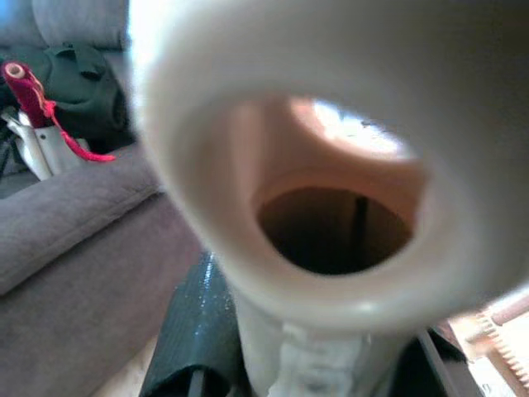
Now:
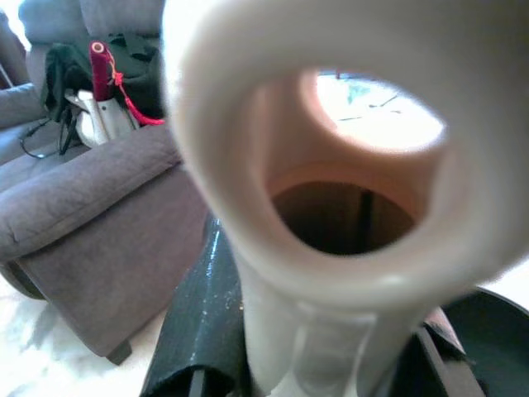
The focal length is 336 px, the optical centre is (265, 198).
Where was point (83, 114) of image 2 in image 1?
[21, 141]
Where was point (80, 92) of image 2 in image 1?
[20, 113]
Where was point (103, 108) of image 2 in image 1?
[42, 137]
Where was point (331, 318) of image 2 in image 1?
moved
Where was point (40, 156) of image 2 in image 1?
out of view
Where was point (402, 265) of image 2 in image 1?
moved
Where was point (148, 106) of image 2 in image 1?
[98, 137]
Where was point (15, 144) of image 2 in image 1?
out of view
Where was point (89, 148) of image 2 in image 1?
[35, 180]
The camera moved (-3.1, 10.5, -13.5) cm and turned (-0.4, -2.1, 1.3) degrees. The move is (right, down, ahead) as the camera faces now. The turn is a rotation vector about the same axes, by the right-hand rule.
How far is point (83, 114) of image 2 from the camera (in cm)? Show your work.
In image 1: (21, 141)
Lens distortion: small
With the camera's turn undone = (21, 141) rotated by (0.4, 2.1, -1.3) degrees = (38, 145)
Disparity in x = 38 − 83 = -45 px
Pixels from centre = 38 − 265 = -227 px
Depth = (focal length × move right − pixels from centre × move ahead) ÷ disparity = (336 × (-3.1) − (-227) × (-13.5)) ÷ (-45) = (-1041.6 − 3064.5) ÷ (-45) = -4106.1 ÷ (-45) = 91.2 cm
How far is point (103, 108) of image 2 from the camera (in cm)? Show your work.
In image 1: (42, 137)
Lens distortion: small
With the camera's turn undone = (42, 137) rotated by (0.4, 2.1, -1.3) degrees = (58, 141)
Disparity in x = 58 − 103 = -45 px
Pixels from centre = 58 − 265 = -207 px
Depth = (focal length × move right − pixels from centre × move ahead) ÷ disparity = (336 × (-3.1) − (-207) × (-13.5)) ÷ (-45) = (-1041.6 − 2794.5) ÷ (-45) = -3836.1 ÷ (-45) = 85.2 cm
